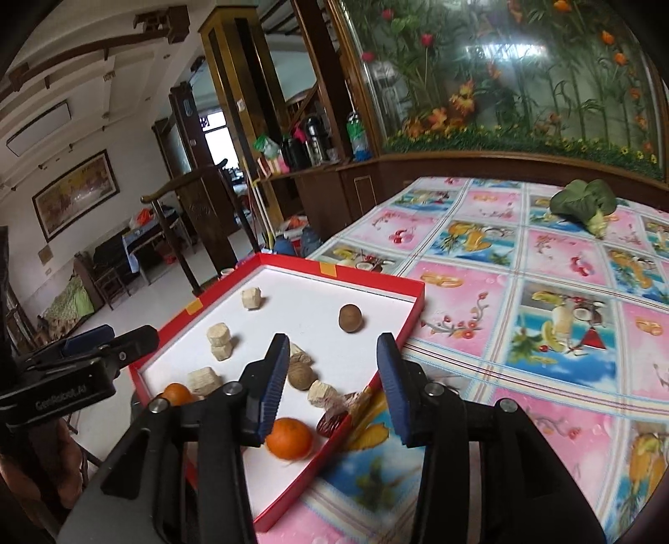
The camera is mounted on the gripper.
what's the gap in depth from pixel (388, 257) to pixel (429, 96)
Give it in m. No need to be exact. 0.7 meters
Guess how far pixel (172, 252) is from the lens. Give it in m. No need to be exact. 3.5 meters
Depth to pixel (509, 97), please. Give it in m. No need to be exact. 0.8 meters
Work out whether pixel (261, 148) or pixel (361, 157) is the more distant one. Pixel (261, 148)
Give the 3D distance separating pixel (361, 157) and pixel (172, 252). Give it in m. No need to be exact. 3.4 meters
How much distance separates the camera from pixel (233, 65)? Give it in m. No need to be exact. 1.5 meters
